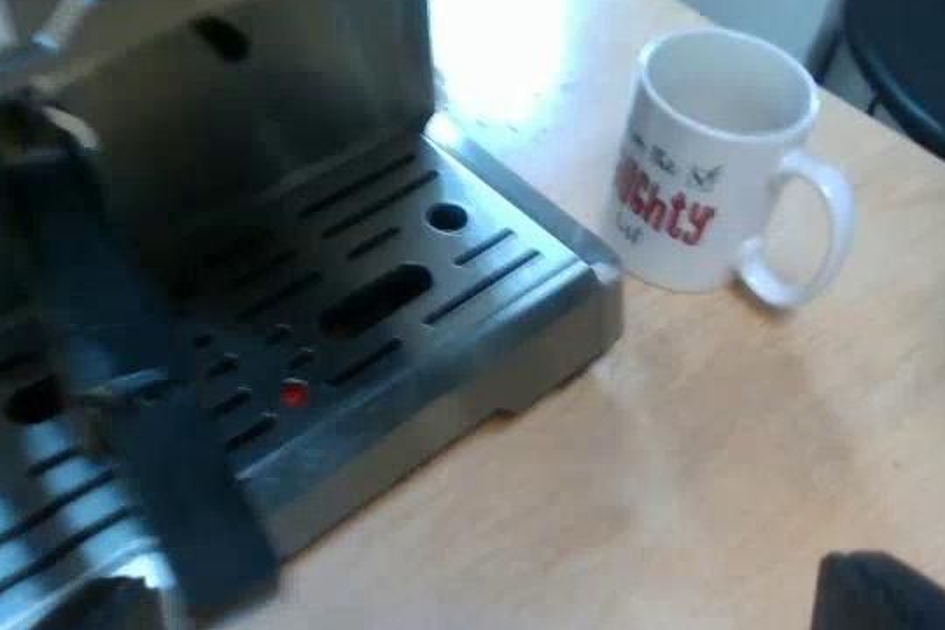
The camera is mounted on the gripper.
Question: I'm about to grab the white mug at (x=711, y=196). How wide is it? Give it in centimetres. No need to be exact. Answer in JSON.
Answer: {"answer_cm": 10}

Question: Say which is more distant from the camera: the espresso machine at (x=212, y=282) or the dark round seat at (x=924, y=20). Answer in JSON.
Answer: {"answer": "dark round seat"}

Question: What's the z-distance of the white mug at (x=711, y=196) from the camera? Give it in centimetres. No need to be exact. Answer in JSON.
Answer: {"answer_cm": 47}

